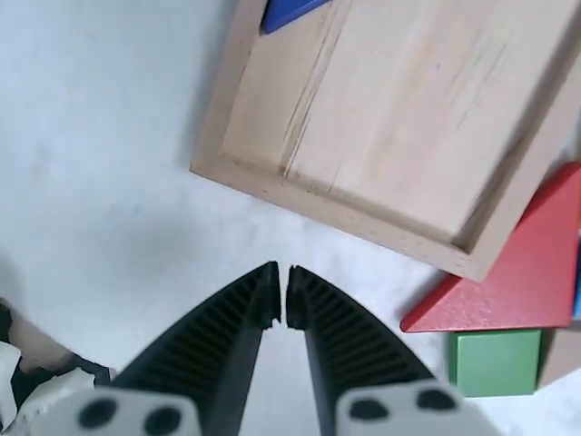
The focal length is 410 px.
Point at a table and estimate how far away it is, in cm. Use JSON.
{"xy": [92, 136], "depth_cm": 16.3}
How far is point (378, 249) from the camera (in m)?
0.175
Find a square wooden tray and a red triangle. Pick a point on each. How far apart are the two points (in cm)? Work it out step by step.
Square wooden tray: at (408, 119), depth: about 15.6 cm
Red triangle: at (517, 282), depth: about 16.8 cm
Gap across the image: about 8.0 cm
Depth gap = 16.8 - 15.6 = 1.2 cm
Total distance = sqrt(gap across the image^2 + depth gap^2) = sqrt(8.0^2 + 1.2^2) = 8.1 cm
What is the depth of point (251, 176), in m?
0.161
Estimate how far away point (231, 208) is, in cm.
17.1
